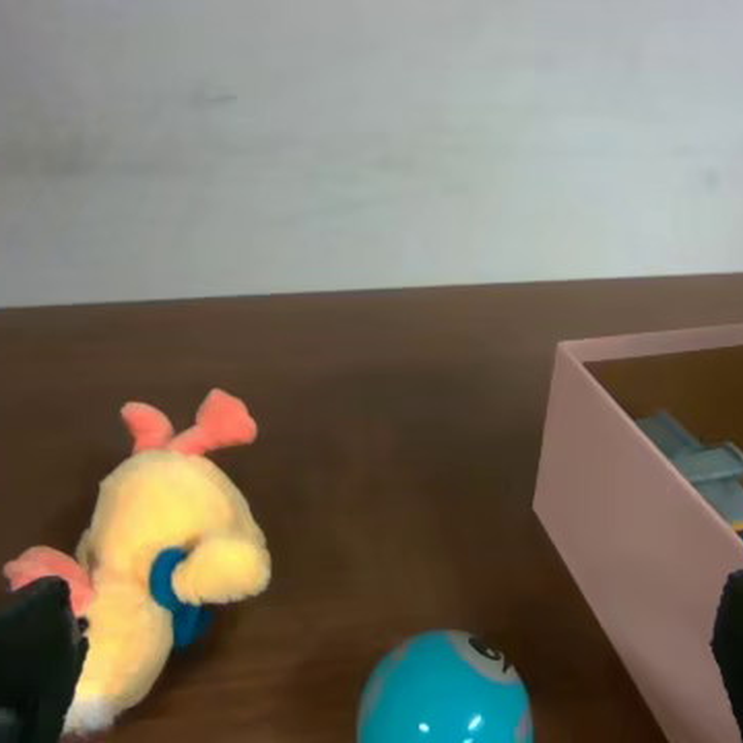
Shift the hand to face the ball: how much over and up or down?
(A) right 0.5 in, then down 4.3 in (B) right 0.5 in, then up 4.3 in
A
Find: distance between gripper tips and the plush.
(A) 7.8 in (B) 16.6 in
A
So how far away from us is the ball in this picture?
(A) 8.2 in (B) 5.0 in
A
